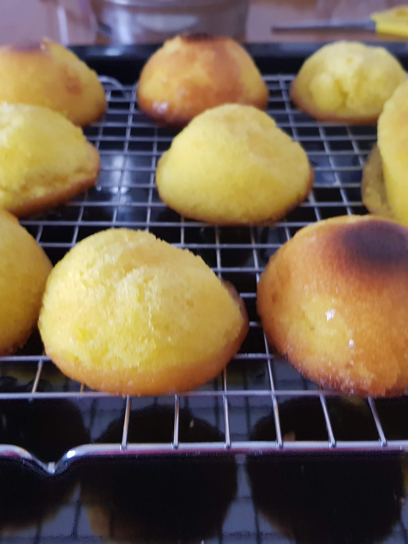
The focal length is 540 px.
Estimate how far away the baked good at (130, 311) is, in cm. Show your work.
Opposite edges: (38, 316), (247, 316)
Physical span ≈ 7.1 cm
Span in the image = 247 − 38 = 209 px
Distance from the camera = focal length × physical span ÷ span in the image = 540 × 7.1 ÷ 209 = 18.3 cm
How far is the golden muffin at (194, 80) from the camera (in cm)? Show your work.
Opposite edges: (136, 91), (268, 91)
Physical span ≈ 7.7 cm
Span in the image = 268 − 136 = 132 px
Distance from the camera = focal length × physical span ÷ span in the image = 540 × 7.7 ÷ 132 = 31.5 cm
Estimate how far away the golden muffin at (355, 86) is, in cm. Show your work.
Opposite edges: (292, 80), (404, 80)
Physical span ≈ 6.6 cm
Span in the image = 404 − 292 = 112 px
Distance from the camera = focal length × physical span ÷ span in the image = 540 × 6.6 ÷ 112 = 31.8 cm
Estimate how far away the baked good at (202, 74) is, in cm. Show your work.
Opposite edges: (136, 90), (268, 90)
Physical span ≈ 7.7 cm
Span in the image = 268 − 136 = 132 px
Distance from the camera = focal length × physical span ÷ span in the image = 540 × 7.7 ÷ 132 = 31.5 cm
